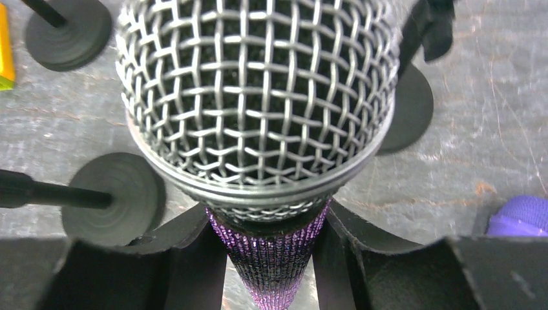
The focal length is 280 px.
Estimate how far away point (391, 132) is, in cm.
27.8
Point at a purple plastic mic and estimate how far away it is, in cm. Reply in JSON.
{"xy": [520, 221], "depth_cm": 22.3}
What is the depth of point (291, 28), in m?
0.05
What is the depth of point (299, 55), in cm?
5.0
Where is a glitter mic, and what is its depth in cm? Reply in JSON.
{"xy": [259, 77], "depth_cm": 5.0}
